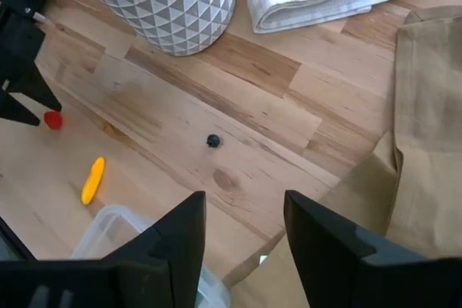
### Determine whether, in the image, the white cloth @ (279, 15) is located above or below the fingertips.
above

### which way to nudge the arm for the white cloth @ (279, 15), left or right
right

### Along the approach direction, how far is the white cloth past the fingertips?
24.0 centimeters

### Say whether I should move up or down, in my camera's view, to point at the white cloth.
up

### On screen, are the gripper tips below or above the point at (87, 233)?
above

